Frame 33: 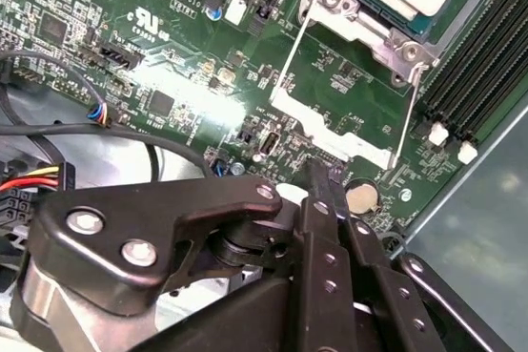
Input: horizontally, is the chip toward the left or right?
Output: Left
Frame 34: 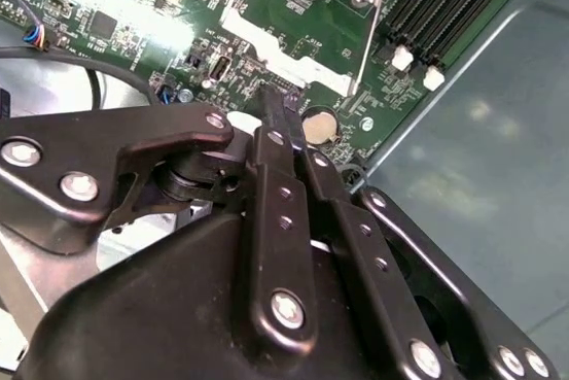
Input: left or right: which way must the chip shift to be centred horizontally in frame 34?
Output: Right
